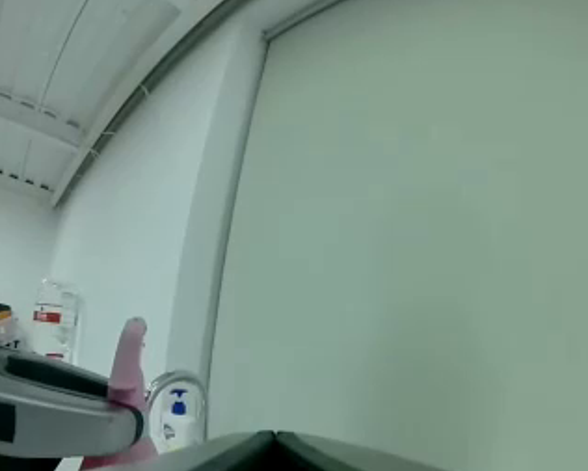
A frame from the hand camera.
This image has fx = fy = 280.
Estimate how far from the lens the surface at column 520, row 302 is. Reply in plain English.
The depth of the surface at column 520, row 302 is 41.4 cm.

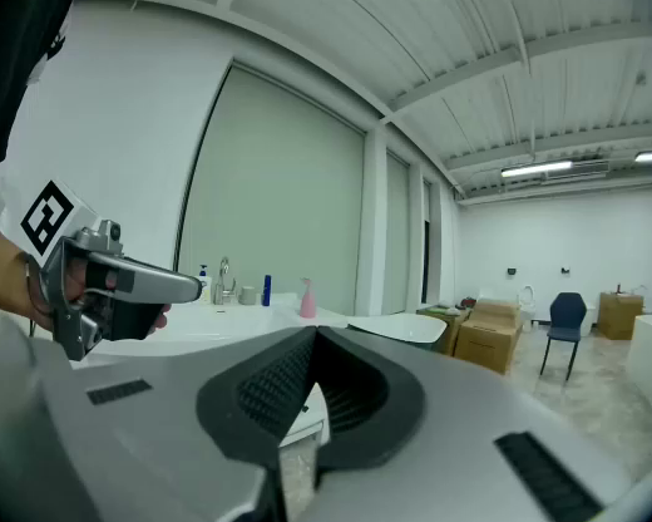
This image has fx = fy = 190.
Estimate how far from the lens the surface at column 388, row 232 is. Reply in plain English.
The depth of the surface at column 388, row 232 is 219.2 cm.

